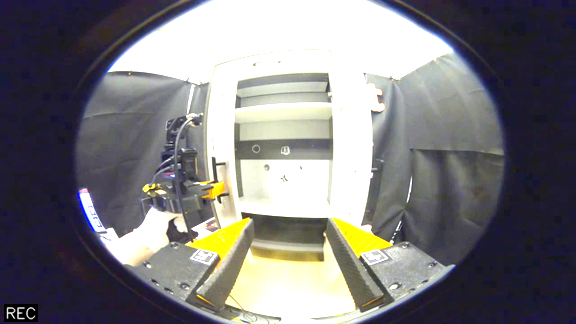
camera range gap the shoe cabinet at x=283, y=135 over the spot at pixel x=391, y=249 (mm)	717
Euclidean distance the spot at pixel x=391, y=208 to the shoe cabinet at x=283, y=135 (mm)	1094
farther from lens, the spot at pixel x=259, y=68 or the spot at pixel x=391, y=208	spot at pixel x=391, y=208
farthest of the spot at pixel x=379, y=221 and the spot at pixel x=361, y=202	spot at pixel x=379, y=221
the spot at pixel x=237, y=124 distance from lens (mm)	748
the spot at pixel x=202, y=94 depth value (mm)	880
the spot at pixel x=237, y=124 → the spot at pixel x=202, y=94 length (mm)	596
